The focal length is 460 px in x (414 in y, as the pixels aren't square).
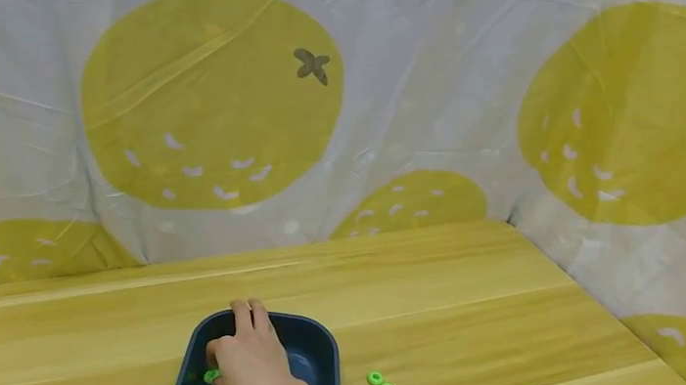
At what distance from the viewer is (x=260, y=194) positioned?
2.158 feet

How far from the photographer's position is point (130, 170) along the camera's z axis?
0.538 meters

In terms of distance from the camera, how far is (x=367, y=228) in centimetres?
78.8

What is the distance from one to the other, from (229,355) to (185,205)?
251 millimetres

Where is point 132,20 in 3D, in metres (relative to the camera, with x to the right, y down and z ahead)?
(-0.211, -0.192, 0.432)

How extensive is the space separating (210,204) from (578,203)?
56.0 cm

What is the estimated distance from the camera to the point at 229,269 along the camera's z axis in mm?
689

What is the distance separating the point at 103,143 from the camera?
503 mm

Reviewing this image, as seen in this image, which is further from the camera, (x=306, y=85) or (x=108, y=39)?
(x=306, y=85)

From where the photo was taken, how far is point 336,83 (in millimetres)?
595

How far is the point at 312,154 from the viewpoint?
0.653 meters

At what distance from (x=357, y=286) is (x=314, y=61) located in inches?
14.46

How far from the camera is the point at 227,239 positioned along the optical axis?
0.688 metres

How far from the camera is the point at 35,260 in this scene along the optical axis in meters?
0.575

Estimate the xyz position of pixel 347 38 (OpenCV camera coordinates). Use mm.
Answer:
(4, -208, 563)

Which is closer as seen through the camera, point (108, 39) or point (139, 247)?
point (108, 39)

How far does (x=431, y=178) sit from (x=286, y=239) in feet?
0.849

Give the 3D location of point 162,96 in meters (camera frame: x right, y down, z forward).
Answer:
(-0.204, -0.121, 0.496)

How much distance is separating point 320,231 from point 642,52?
506 mm

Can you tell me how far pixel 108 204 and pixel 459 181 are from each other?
54.9 cm
